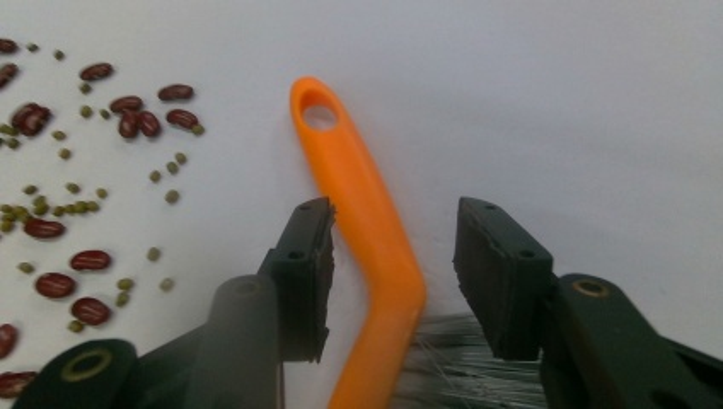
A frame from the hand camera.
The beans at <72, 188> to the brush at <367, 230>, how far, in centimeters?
13.2 cm
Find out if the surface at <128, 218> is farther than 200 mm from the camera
no
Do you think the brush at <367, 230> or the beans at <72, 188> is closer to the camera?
the brush
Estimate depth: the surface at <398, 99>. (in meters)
0.178 m
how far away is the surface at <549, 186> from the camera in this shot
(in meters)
0.153 m
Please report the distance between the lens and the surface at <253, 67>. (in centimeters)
19.1 cm
